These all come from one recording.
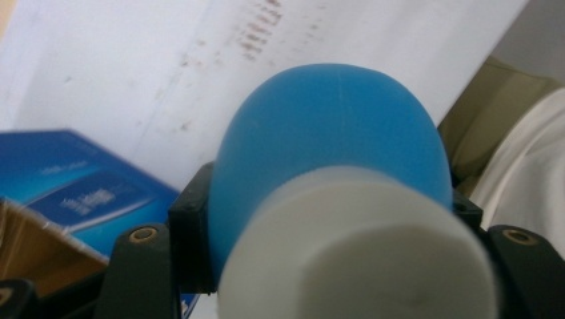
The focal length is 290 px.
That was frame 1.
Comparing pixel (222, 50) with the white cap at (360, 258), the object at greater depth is pixel (222, 50).
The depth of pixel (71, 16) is 34.4cm.
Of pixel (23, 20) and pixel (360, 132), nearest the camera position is pixel (360, 132).
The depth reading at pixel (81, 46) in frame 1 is 34.9cm.
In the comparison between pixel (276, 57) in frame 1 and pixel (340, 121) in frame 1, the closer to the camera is pixel (340, 121) in frame 1.
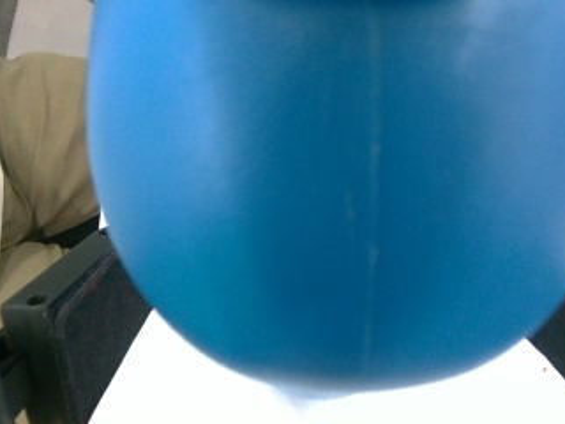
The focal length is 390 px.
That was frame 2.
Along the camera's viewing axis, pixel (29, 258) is 33.3cm out.
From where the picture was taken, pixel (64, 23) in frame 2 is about 111.2cm away.
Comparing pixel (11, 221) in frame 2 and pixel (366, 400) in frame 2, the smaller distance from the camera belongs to pixel (366, 400) in frame 2.
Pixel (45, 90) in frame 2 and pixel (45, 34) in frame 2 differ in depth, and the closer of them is pixel (45, 90) in frame 2.
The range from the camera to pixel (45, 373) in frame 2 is 6.2cm.
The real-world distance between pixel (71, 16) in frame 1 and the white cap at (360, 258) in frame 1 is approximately 43.7cm.
